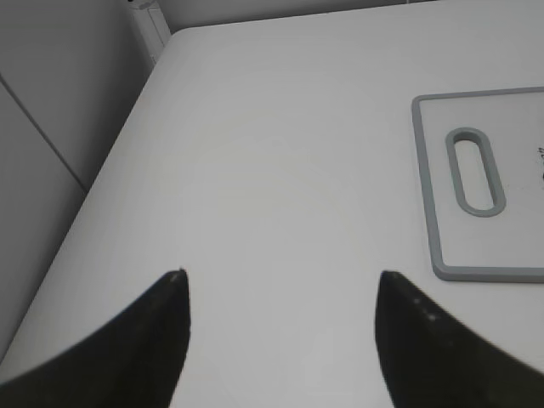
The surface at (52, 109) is 0.08 metres above the table.
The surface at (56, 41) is 0.11 metres above the table.
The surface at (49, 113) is 0.08 metres above the table.
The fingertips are 0.22 metres off the table.
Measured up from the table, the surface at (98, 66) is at 0.05 metres.
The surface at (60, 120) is 0.06 metres above the table.
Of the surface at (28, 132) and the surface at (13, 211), the surface at (13, 211) is lower.
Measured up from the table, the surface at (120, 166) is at 0.00 metres.
